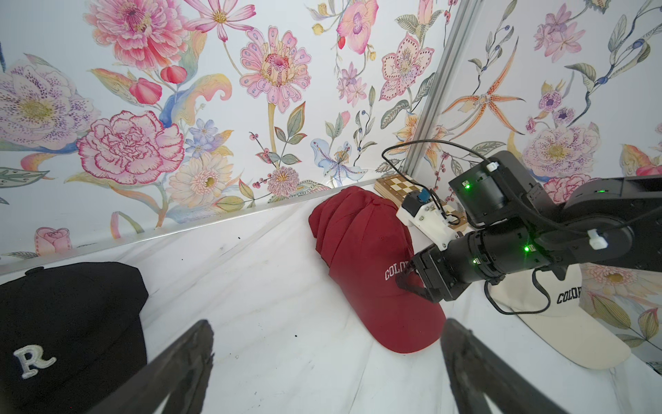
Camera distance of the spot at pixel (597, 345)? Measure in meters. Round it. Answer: Approx. 0.41 m
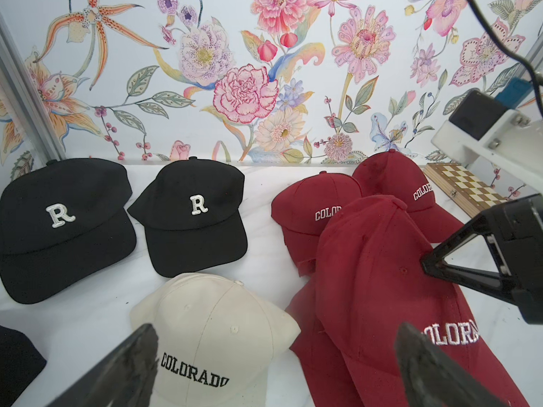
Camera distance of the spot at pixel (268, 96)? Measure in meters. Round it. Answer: Approx. 0.60 m
